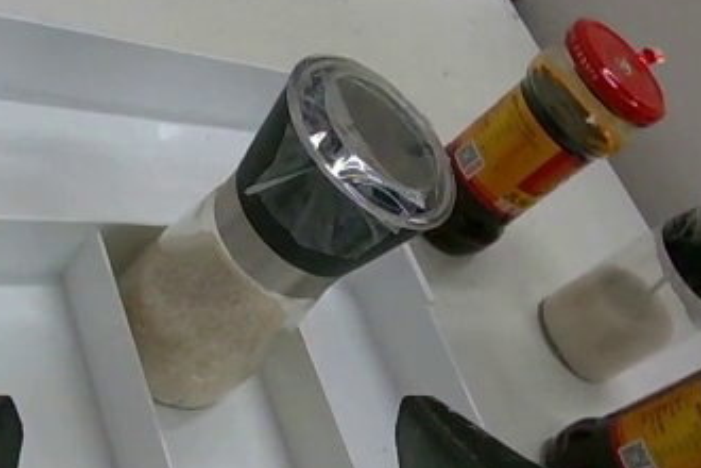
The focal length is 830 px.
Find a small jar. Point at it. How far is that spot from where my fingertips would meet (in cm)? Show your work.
Where the fingertips would meet: at (204, 415), depth ≈ 14.9 cm
Small jar: at (589, 92), depth ≈ 40.2 cm
Ahead = object depth - fingertip depth = 40.2 - 14.9 = 25.3 cm
Right of the fingertips ≈ 18.0 cm
Down from the fingertips ≈ -12.9 cm
Total distance = √(ahead² + right² + down²) = √(25.3² + 18.0² + (-12.9)²) = 33.6 cm
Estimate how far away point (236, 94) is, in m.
0.415
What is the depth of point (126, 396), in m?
0.289
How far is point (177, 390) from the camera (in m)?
0.307
